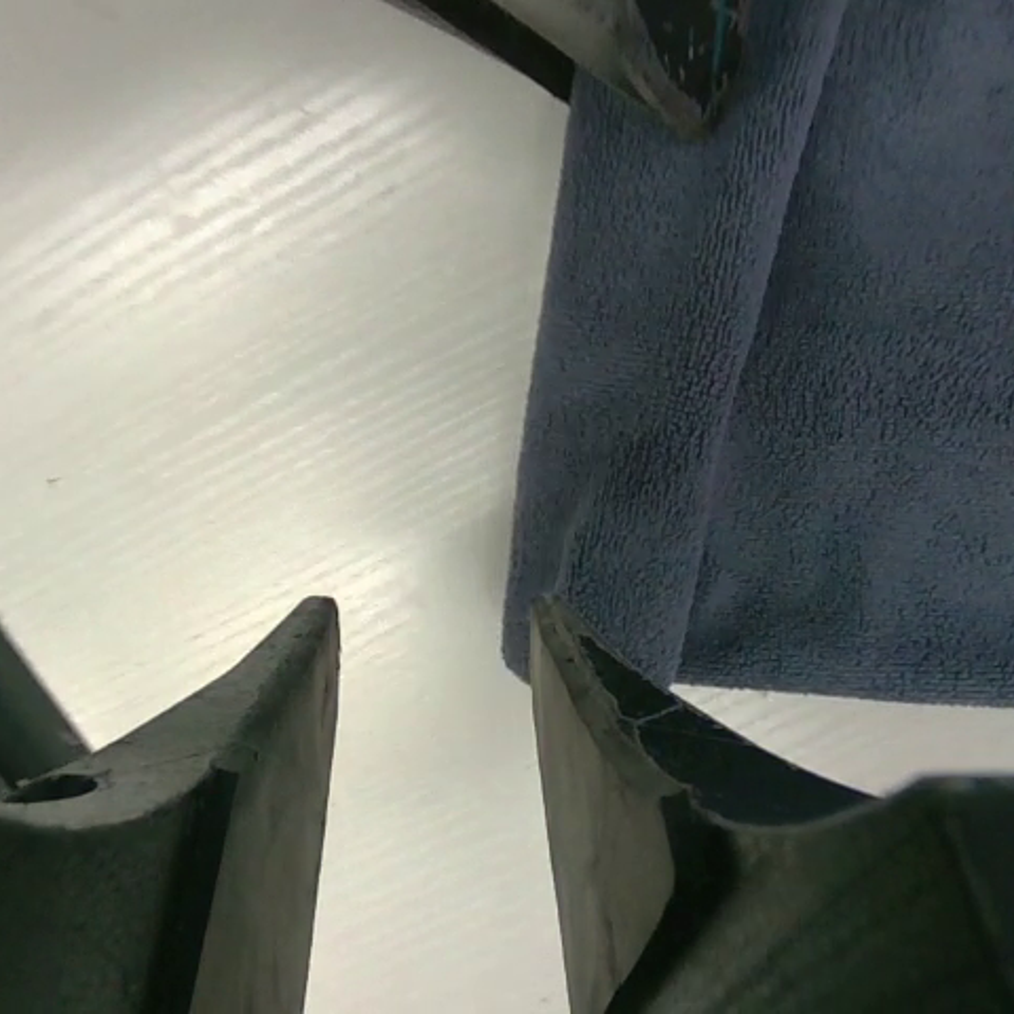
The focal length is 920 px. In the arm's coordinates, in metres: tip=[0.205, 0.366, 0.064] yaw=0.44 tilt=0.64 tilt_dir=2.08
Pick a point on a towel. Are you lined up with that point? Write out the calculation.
Towel: at (934, 438)
Going straight down, the gripper lands at: (446, 525)
Gap right in the picture: about 0.097 m
Gap up in the picture: about 0.023 m
Picture right, in the arm's axes = (cos(yaw), sin(yaw)) = (cos(0.44), sin(0.44)) = (0.905, 0.426)
Picture up, in the arm's axes = (-sin(yaw), cos(yaw)) = (-0.426, 0.905)
Move = gap right * picture right + gap up * picture up = 0.097 * (0.905, 0.426) + 0.023 * (-0.426, 0.905) = (0.078, 0.062) m
New position = tip + move = (0.205, 0.366) + (0.078, 0.062) = (0.283, 0.428) m
Distance to move = sqrt(0.078^2 + 0.062^2) = 0.100 m
Lined up (within 0.02 m)? 0.100 >= 0.02, so no
